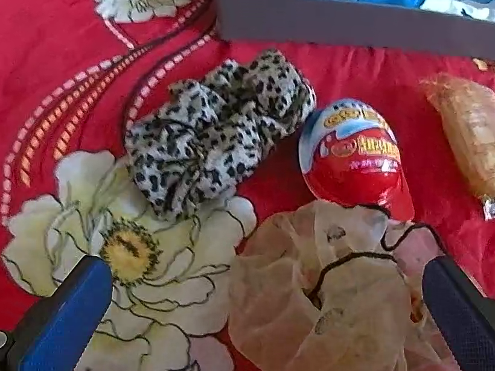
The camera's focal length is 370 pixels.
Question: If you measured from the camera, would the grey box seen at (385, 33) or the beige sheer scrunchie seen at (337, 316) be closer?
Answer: The beige sheer scrunchie.

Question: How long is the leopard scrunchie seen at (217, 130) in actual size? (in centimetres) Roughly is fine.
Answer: 10 centimetres.

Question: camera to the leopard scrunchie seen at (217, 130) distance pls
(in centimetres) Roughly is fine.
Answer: 18 centimetres.

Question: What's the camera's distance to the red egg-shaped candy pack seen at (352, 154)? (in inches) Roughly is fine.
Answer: 6 inches.

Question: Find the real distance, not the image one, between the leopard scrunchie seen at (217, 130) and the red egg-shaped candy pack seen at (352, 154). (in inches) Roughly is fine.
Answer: 3 inches.

